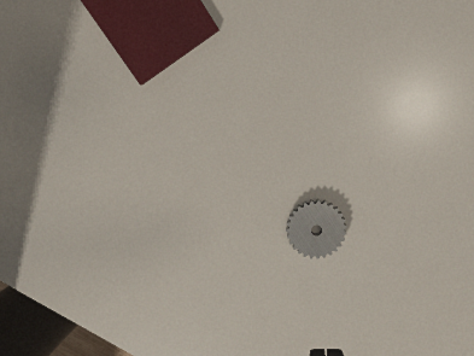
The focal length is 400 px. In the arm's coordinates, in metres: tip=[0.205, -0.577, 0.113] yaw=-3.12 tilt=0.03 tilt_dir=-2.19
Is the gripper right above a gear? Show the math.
Gear: at (311, 219)
Spot straight below the gripper: (302, 209)
Gap right in the picture ≈ 0.007 m
Gap up in the picture ≈ -0.008 m
Picture right, in the arm's axes = (cos(yaw), sin(yaw)) = (cos(-3.12), sin(-3.12)) = (-1.000, -0.022)
Picture up, in the arm's axes = (-sin(yaw), cos(yaw)) = (0.022, -1.000)
Move = gap right * picture right + gap up * picture up = 0.007 * (-1.000, -0.022) + (-0.008) * (0.022, -1.000) = (-0.007, 0.008) m
Target = tip + move = (0.205, -0.577) + (-0.007, 0.008) = (0.198, -0.569) m
Distance to move = sqrt((-0.007)^2 + 0.008^2) = 0.011 m
Lined up (within 0.02 m)? 0.011 < 0.02, so yes
